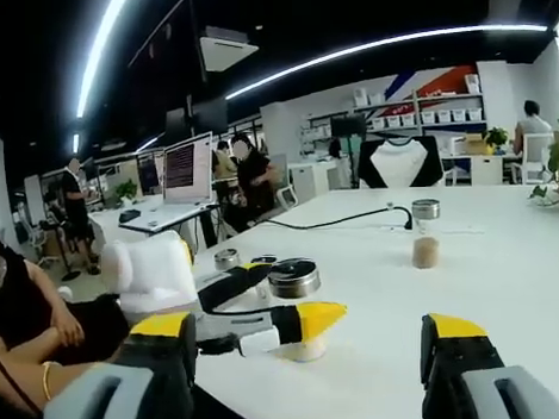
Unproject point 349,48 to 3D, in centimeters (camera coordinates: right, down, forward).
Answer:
(105.4, -258.7, 329.4)

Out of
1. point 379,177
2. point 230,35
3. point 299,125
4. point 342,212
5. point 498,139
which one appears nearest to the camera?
point 342,212

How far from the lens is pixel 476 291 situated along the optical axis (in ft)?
0.950

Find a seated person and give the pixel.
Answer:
(1, 314)

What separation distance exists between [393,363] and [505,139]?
329.1 centimetres

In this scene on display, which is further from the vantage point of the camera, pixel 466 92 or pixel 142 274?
pixel 466 92

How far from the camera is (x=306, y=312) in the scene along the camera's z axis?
19.9 cm

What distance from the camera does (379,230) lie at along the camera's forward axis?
0.654 metres

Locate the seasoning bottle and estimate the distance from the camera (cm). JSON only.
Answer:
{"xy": [296, 293], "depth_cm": 24.0}

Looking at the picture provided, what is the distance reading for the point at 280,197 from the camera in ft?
7.704

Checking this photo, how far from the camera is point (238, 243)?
30.15 inches

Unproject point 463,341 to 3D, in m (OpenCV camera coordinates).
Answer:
(0.069, 0.052, 0.067)

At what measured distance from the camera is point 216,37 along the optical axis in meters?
2.439

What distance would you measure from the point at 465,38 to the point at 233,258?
211.81 inches

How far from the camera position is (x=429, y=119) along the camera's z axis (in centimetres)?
402.8

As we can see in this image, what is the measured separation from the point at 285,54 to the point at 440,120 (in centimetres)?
315.2

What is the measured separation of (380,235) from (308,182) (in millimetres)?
3122

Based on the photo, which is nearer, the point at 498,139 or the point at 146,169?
the point at 498,139

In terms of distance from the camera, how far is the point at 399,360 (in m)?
0.227
